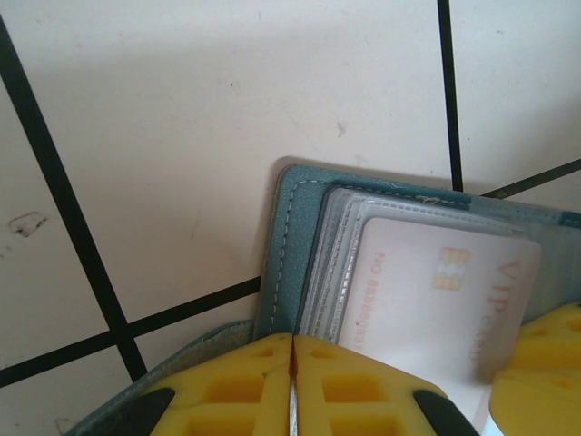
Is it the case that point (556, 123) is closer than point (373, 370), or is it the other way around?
point (373, 370)

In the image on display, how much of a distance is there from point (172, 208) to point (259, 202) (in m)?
0.02

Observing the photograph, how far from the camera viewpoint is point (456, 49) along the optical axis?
0.10 m

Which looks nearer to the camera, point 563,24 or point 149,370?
point 149,370

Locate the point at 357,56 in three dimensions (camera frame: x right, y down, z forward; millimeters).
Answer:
(17, -40, 88)

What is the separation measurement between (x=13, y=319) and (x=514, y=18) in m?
0.15

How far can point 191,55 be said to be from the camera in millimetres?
75

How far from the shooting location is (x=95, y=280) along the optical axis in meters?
0.08

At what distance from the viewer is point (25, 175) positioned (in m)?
0.07

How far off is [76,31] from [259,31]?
0.118ft

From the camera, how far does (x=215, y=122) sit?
80mm

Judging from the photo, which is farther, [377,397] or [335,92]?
[335,92]

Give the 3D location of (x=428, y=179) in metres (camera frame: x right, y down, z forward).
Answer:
(0.041, -0.012, 0.104)

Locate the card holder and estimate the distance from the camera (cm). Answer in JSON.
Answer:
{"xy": [280, 263], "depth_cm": 8.9}

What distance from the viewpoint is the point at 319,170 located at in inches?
3.48

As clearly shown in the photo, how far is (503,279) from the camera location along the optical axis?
103 mm

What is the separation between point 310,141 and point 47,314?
0.07 meters

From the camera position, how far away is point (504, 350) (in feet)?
0.35
